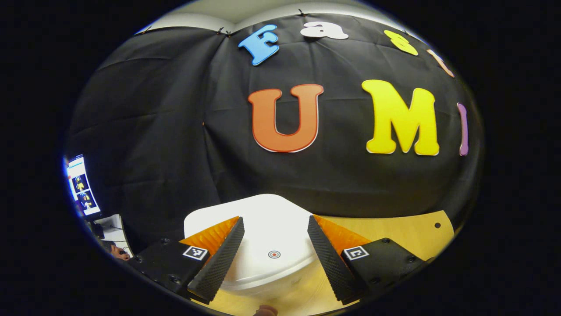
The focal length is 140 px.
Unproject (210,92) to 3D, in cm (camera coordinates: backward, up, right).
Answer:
(-58.5, 41.1, -36.1)

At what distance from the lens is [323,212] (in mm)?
491

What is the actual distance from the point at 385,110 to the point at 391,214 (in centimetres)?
41.8

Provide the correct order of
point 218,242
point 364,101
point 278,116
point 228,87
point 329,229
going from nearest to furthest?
1. point 218,242
2. point 329,229
3. point 364,101
4. point 278,116
5. point 228,87

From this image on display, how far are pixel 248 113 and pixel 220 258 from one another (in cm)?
53.5

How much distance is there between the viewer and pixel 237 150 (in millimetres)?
550

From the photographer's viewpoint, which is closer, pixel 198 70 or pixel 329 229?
pixel 329 229

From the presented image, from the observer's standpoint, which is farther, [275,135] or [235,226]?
[275,135]

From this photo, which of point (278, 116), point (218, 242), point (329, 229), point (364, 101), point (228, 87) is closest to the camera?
point (218, 242)

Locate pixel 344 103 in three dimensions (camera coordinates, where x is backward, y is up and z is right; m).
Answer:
(-0.363, 0.205, 0.200)

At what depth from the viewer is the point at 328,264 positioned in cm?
7.2

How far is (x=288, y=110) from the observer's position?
0.444 metres

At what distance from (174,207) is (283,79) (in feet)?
2.695

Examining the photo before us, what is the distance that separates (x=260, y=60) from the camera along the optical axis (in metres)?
0.450

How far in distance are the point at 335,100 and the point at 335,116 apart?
62mm

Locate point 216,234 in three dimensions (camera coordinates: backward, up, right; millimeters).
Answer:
(-102, -73, -57)

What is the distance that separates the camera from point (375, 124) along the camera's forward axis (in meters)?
0.332

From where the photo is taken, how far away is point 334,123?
390 millimetres

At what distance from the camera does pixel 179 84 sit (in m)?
0.466

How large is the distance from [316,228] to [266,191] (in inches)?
17.42

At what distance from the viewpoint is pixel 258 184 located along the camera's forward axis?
1.825ft

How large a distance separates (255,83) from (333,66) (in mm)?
315
